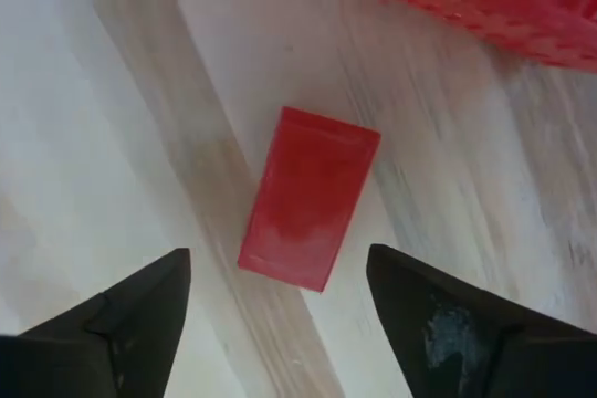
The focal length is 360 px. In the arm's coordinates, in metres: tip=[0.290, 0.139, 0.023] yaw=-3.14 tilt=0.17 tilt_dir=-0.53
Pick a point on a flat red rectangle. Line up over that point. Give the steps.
Flat red rectangle: at (307, 198)
Spot straight below the gripper: (287, 244)
Offset right in the picture ≈ 0.006 m
Offset up in the picture ≈ 0.017 m
Picture right, in the arm's axes = (cos(yaw), sin(yaw)) = (cos(-3.14), sin(-3.14)) = (-1.000, -0.002)
Picture up, in the arm's axes = (-sin(yaw), cos(yaw)) = (0.002, -1.000)
Move = offset right × picture right + offset up × picture up = 0.006 × (-1.000, -0.002) + 0.017 × (0.002, -1.000) = (-0.006, -0.017) m
Goal = tip + move = (0.290, 0.139) + (-0.006, -0.017) = (0.284, 0.122) m
Length of the move = √((-0.006)² + (-0.017)²) = 0.018 m
Already lined up (within 0.02 m)? 0.018 < 0.02, so yes
